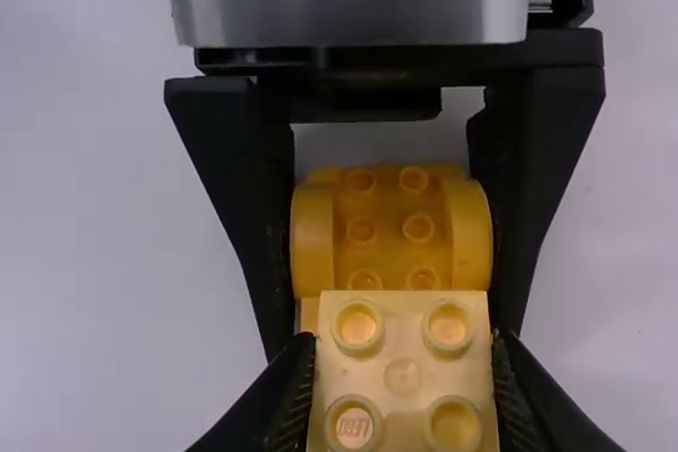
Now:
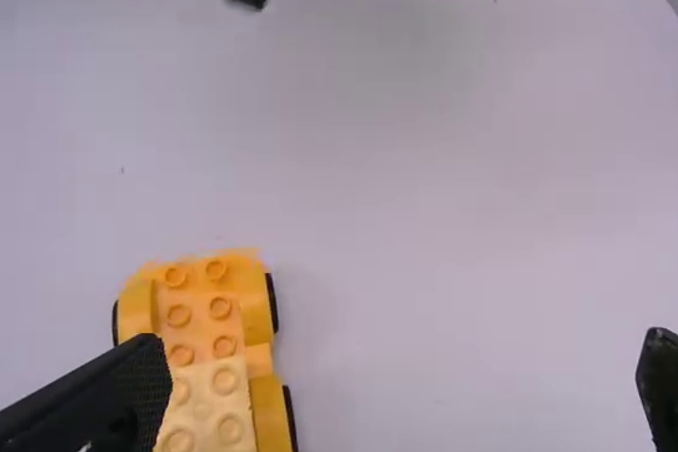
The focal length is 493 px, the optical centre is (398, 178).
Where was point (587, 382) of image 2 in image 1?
out of view
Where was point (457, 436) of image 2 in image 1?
out of view
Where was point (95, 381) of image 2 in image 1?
on the gripper
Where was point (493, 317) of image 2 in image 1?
out of view
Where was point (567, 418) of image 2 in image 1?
out of view
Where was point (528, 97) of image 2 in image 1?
out of view
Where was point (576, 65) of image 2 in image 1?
out of view
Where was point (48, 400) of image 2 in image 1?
on the gripper
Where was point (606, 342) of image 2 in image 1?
out of view
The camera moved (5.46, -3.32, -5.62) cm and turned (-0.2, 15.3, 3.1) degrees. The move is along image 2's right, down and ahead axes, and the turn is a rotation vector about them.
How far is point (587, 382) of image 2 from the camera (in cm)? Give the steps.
Same point in image 1: out of view, so can't triangulate
Estimated depth ~ 24.2 cm
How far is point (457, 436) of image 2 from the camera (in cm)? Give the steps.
Same point in image 1: out of view, so can't triangulate
Estimated depth ~ 21.6 cm
